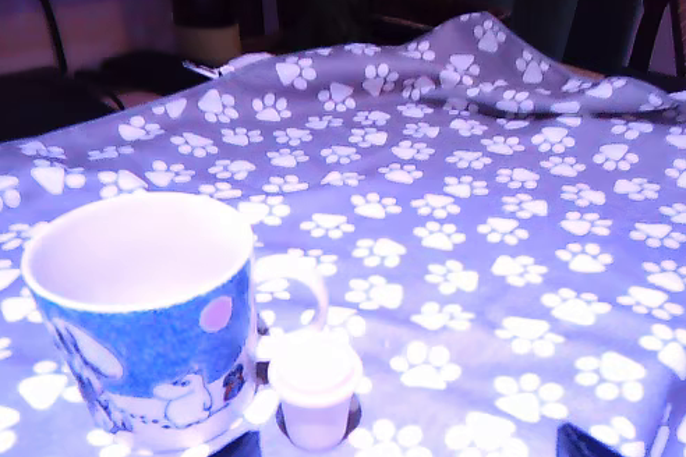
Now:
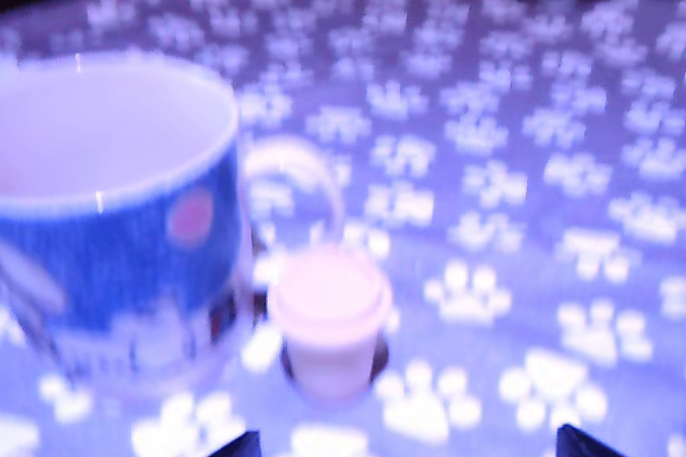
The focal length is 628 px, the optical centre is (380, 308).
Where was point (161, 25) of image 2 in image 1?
[181, 143]
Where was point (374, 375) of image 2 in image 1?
[349, 429]
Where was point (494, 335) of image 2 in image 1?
[444, 399]
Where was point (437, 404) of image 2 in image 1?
[397, 451]
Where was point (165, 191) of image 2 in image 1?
[201, 295]
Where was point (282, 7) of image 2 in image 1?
[282, 128]
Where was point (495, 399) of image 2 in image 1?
[442, 448]
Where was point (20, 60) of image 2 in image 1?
[66, 174]
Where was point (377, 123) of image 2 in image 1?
[358, 228]
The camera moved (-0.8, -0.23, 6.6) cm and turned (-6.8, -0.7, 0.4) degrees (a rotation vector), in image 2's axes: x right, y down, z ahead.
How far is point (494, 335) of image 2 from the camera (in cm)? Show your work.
Same point in image 1: (444, 399)
Lens distortion: small
Without the rotation = (444, 399) rotated by (6.8, 0.7, -0.4) degrees = (451, 323)
Disparity in x = 451 - 494 = -43 px
Pixels from centre = 451 - 380 = 71 px
Depth = (focal length * move right - pixels from centre * move ahead) / disparity = (628 * (-0.8) - 71 * 6.6) / (-43) = (-502.4 - 468.6) / (-43) = -971 / (-43) = 22.6 cm
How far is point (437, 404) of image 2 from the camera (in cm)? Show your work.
Same point in image 1: (397, 451)
Lens distortion: small
Without the rotation = (397, 451) rotated by (6.8, 0.7, -0.4) degrees = (405, 374)
Disparity in x = 405 - 437 = -32 px
Pixels from centre = 405 - 380 = 25 px
Depth = (focal length * move right - pixels from centre * move ahead) / disparity = (628 * (-0.8) - 25 * 6.6) / (-32) = (-502.4 - 165) / (-32) = -667.4 / (-32) = 20.9 cm
